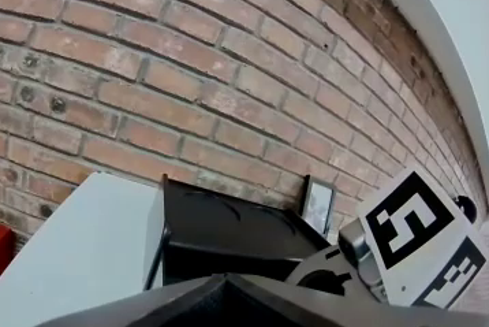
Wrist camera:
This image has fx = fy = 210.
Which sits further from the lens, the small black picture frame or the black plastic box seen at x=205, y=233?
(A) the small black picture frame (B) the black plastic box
A
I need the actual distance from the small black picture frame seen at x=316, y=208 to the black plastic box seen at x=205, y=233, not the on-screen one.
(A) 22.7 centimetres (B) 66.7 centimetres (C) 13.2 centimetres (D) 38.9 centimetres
D
